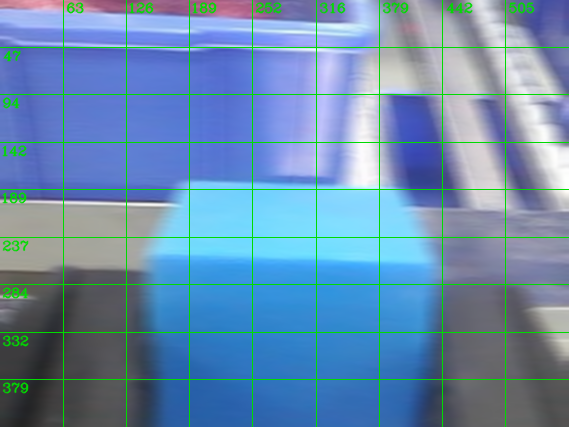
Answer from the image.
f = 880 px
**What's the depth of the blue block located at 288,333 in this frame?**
106 mm

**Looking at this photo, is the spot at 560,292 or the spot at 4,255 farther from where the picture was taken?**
the spot at 4,255

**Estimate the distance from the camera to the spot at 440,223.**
617 mm

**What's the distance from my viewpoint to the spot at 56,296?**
110 mm

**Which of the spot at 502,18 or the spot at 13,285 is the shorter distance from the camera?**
the spot at 13,285

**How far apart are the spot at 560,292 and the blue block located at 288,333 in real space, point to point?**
480 mm

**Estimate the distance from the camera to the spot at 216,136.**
615 mm

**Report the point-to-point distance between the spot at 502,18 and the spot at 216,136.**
503 mm

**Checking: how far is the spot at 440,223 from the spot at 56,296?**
525 mm

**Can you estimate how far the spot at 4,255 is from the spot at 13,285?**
32 mm

